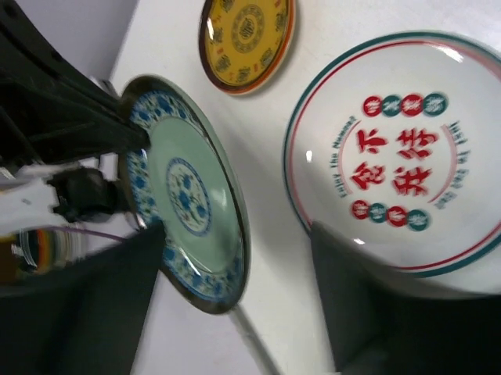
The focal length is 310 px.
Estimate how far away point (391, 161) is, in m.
0.27
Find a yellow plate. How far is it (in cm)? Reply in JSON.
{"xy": [244, 34], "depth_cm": 37.5}
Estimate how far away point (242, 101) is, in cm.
40.5
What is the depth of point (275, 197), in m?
0.38
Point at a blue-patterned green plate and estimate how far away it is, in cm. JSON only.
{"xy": [185, 187], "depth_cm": 20.2}
